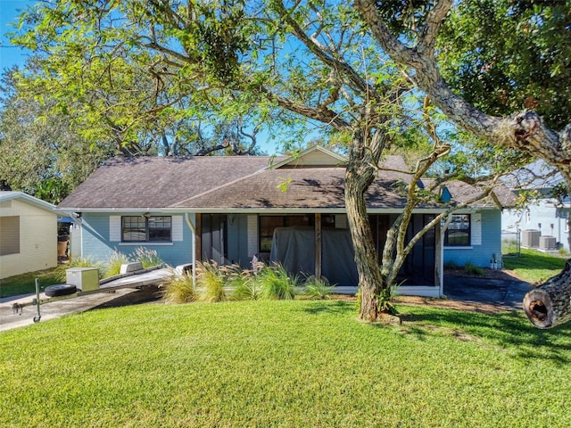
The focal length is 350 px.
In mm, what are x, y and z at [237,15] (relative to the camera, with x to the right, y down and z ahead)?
(-907, -3773, 6688)

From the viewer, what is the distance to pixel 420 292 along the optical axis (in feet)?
34.0

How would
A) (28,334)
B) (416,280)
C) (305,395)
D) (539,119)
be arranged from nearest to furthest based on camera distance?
(539,119) < (305,395) < (28,334) < (416,280)

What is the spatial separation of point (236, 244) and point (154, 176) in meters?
6.32

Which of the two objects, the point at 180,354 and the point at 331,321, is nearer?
the point at 180,354

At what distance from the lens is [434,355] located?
18.4 feet

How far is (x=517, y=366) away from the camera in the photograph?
5.28 metres

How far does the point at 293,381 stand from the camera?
186 inches

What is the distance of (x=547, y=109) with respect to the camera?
210 inches

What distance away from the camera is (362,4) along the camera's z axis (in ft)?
15.8

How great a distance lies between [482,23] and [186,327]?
25.6ft

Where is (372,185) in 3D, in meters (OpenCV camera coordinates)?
(2.85, -0.95, 11.55)

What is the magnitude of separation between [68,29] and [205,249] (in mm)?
7151

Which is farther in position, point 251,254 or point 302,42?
point 251,254

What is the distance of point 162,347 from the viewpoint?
19.4ft

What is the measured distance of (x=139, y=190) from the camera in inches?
606

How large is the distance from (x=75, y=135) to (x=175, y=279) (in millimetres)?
16701

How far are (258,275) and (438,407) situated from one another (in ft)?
22.0

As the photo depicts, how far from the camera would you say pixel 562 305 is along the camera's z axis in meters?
2.00

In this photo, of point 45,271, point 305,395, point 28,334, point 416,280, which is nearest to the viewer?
point 305,395

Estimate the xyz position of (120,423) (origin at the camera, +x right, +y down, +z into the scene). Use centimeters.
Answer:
(-180, 228, 384)

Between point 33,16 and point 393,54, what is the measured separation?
21.6 ft
